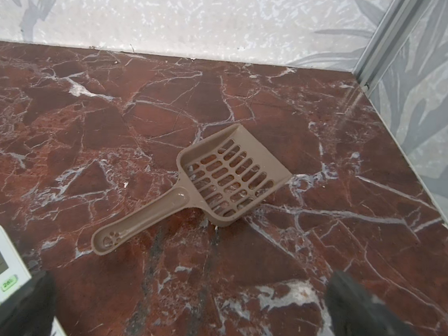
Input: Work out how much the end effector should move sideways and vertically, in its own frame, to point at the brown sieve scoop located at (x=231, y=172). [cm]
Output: Right: 5.1 cm, down: 9.0 cm
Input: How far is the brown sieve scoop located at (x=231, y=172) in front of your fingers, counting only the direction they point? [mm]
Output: 188 mm
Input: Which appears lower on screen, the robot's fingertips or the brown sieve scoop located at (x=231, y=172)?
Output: The robot's fingertips
